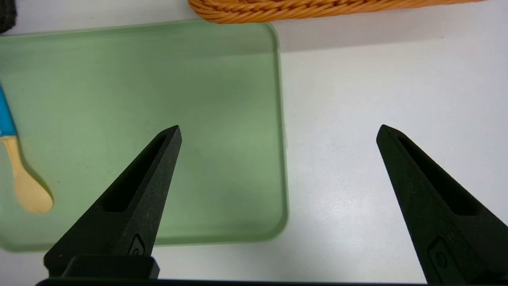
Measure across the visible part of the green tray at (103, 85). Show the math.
Actual size ≈ 33.4 cm
Edge pixels: (19, 139), (282, 128)
Apparent size = √((282 - 19)² + (139 - 128)²) = 263 px
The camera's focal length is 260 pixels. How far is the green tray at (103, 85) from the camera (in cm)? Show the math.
Depth = focal length · actual size / apparent size = 260 · 33.4 / 263 = 33.0 cm
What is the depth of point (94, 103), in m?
0.32
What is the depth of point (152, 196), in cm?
8.2
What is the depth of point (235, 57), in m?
0.31
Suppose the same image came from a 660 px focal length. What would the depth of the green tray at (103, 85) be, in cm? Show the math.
Depth = focal length · actual size / apparent size = 660 · 33.4 / 263 = 83.8 cm
